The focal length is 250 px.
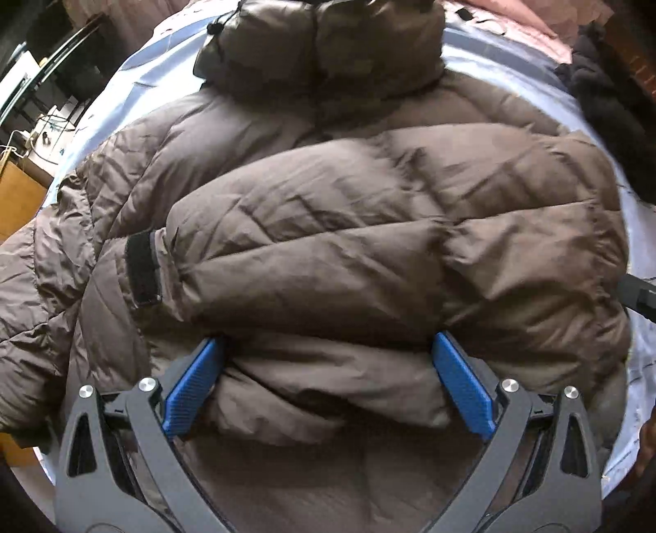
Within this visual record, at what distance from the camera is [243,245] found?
0.316ft

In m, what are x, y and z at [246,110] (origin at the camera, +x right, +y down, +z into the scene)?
(-0.063, -0.115, 0.159)

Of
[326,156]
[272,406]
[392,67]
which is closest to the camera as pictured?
[272,406]

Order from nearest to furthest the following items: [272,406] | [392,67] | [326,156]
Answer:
1. [272,406]
2. [326,156]
3. [392,67]

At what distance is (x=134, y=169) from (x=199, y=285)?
13.7 cm

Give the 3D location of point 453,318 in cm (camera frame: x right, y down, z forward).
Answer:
(5.3, 2.4, 9.7)

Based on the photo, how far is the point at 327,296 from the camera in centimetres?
8.9

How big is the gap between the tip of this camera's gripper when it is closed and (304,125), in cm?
13.2

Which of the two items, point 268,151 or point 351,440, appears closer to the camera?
point 351,440

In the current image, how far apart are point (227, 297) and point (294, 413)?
5.4 cm

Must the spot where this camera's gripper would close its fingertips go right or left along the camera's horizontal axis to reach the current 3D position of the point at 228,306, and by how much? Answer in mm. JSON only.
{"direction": "left", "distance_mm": 40}

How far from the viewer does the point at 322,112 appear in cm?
15.7

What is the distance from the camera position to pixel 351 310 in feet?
0.294

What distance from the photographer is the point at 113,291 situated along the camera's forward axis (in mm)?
125

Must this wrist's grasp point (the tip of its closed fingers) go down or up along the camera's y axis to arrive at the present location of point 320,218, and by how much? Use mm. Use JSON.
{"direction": "up", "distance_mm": 52}

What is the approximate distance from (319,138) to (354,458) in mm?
201

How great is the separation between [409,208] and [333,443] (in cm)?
12.9

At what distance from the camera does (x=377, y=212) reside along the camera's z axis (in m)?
0.096

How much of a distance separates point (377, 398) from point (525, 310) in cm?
7.1

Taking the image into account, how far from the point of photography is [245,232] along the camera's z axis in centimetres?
9.7

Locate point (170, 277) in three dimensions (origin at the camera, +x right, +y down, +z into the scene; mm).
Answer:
(-78, 8, 107)

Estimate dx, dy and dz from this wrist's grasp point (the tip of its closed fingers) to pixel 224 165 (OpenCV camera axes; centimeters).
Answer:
(-6.8, -9.8, 1.5)

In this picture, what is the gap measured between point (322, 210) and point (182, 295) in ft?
0.244

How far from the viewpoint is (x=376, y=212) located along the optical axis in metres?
0.096

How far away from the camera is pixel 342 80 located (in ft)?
0.470

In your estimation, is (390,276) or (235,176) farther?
(235,176)

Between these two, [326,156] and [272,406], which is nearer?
[272,406]
